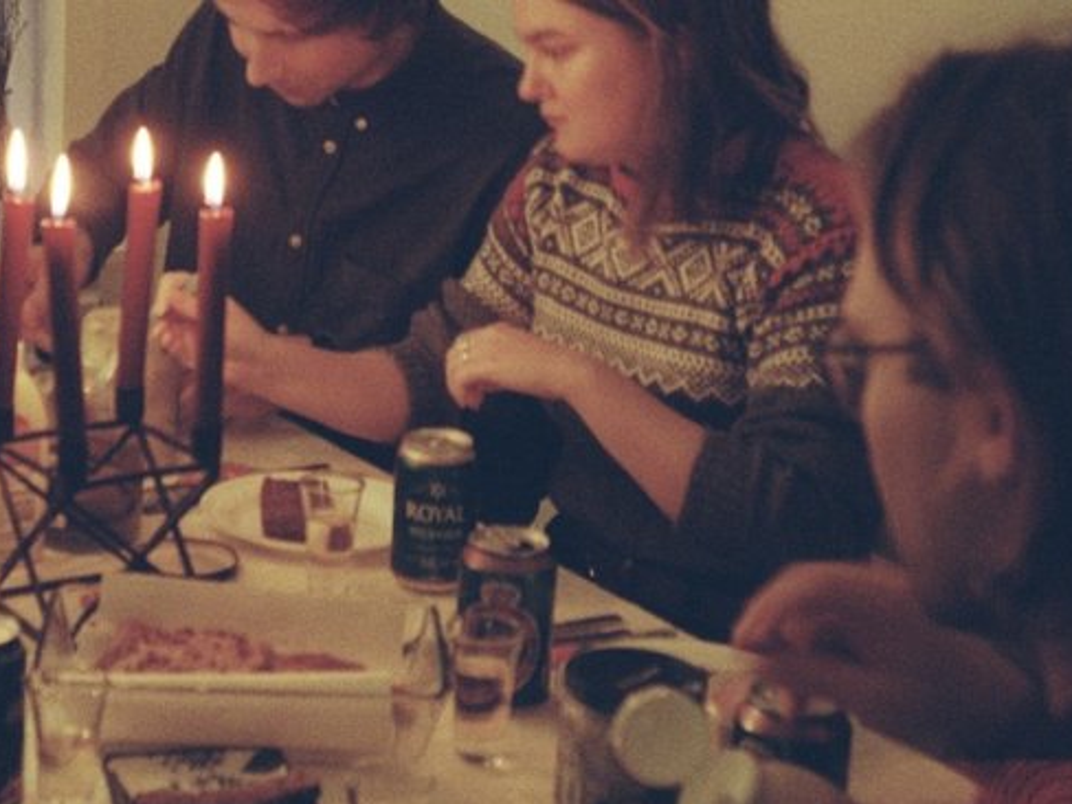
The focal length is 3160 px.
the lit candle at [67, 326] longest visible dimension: 0.8 feet
